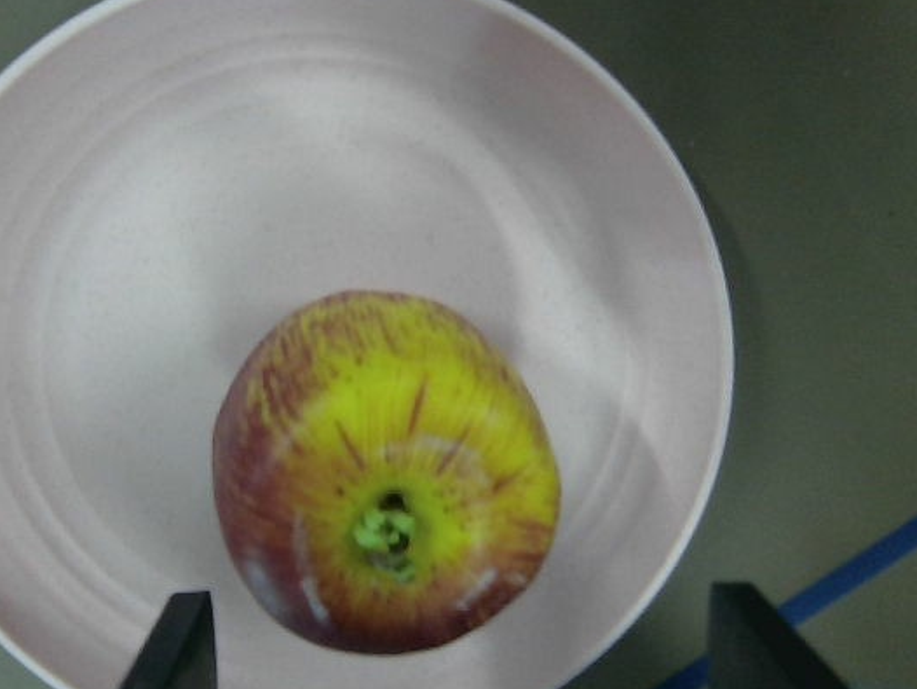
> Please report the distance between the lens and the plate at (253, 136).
It's about 19.7 centimetres away.
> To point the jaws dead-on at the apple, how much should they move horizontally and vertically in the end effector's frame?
Go 1.3 centimetres to the left and 2.6 centimetres up.
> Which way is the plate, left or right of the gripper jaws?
I'm going with left.
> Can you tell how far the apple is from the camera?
Approximately 15.2 centimetres.
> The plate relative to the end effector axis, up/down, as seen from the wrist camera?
Looks like 9.8 centimetres up.
